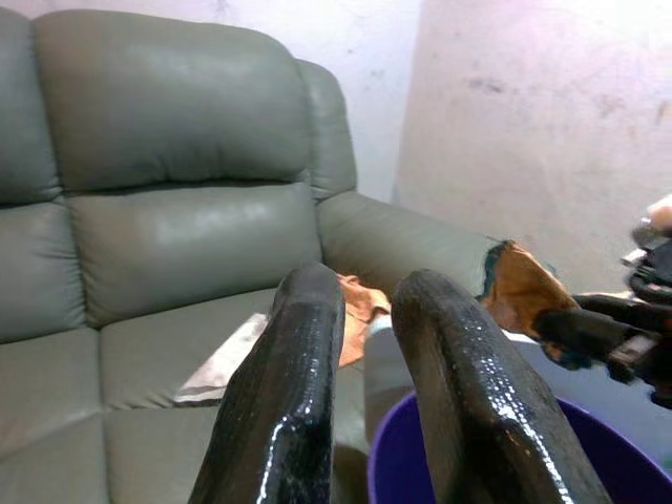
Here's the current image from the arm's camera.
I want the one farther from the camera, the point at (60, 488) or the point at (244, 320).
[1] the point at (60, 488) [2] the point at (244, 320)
2
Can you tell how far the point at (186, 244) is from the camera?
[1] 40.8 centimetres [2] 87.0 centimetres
2
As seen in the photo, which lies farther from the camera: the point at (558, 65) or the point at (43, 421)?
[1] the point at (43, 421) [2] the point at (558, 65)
2
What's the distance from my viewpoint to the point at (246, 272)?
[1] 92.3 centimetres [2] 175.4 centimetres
1
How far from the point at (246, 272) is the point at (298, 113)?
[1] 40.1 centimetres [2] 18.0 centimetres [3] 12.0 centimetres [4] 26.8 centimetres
1
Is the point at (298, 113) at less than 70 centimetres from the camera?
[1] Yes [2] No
2
